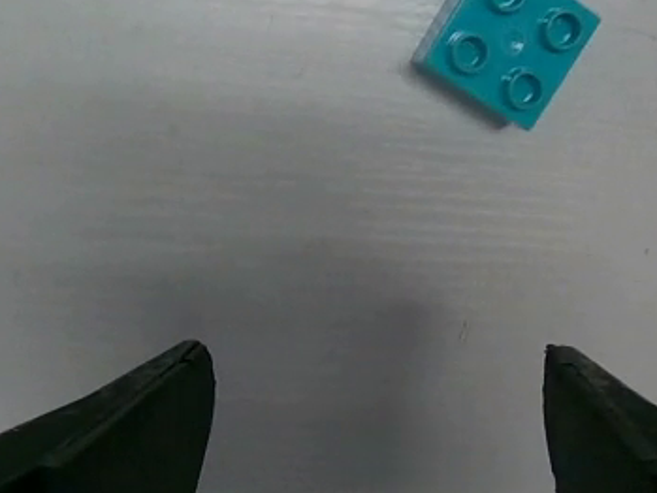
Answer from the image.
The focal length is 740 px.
the depth at pixel (170, 463) (centimetres)? Say it as you would aloud.
Thirteen centimetres
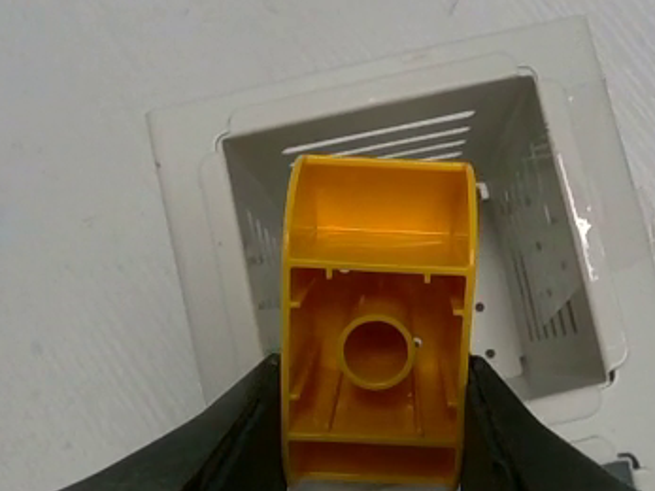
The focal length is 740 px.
the depth at pixel (136, 244) (centimetres)? Say it as you would aloud.
Thirty-one centimetres
